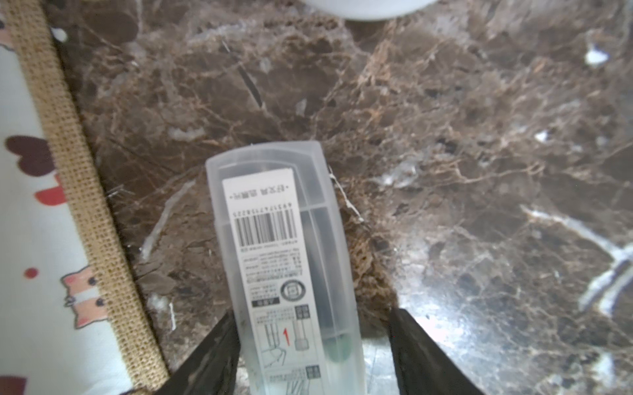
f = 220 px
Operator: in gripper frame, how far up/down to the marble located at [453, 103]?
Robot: 80 mm up.
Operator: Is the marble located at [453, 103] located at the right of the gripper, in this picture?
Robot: Yes.
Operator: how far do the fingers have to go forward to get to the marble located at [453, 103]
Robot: Roughly 29 mm.
